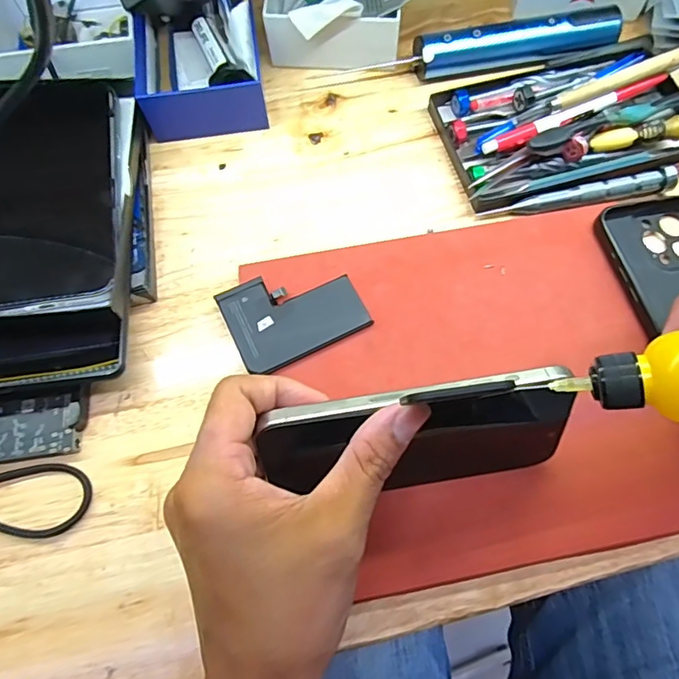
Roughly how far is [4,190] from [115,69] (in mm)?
117

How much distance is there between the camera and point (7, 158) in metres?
0.329

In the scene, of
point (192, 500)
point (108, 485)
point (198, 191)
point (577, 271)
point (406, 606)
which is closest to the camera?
point (192, 500)

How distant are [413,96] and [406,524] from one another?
0.980ft

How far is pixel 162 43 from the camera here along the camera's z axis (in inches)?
15.35

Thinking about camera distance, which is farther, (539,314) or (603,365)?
(539,314)

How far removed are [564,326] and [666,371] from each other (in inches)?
4.41

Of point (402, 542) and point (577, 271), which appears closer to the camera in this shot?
point (402, 542)

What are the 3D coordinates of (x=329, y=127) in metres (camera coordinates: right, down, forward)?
(-0.007, -0.154, 0.368)

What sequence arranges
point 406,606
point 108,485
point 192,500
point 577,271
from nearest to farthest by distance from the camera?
point 192,500
point 406,606
point 108,485
point 577,271

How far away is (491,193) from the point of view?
1.117ft

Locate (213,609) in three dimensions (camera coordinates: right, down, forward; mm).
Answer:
(-46, 99, 195)

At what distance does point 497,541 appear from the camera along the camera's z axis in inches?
10.41

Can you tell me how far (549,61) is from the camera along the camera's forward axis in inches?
14.73

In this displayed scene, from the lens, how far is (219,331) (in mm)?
314

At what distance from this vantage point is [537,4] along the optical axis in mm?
391

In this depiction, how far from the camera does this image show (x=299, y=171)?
352 mm

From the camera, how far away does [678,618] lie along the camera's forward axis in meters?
0.383

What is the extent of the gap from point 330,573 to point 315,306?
158 mm

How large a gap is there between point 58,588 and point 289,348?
165 mm

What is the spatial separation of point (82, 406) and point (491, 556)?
232 millimetres

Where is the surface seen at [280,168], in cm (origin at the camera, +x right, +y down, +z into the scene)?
(-4.1, -11.9, 35.3)

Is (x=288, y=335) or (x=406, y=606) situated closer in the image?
(x=406, y=606)
